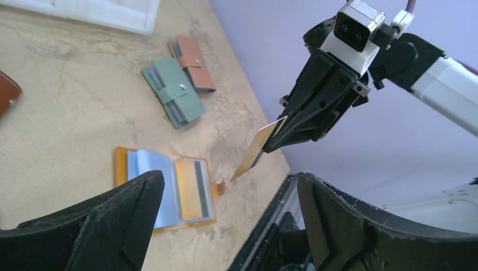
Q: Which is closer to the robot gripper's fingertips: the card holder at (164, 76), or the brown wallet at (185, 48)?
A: card holder
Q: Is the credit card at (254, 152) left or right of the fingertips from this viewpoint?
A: right
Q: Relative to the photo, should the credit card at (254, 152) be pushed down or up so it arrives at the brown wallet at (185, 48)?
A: up
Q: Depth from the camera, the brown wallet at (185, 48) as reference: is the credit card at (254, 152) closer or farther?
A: closer
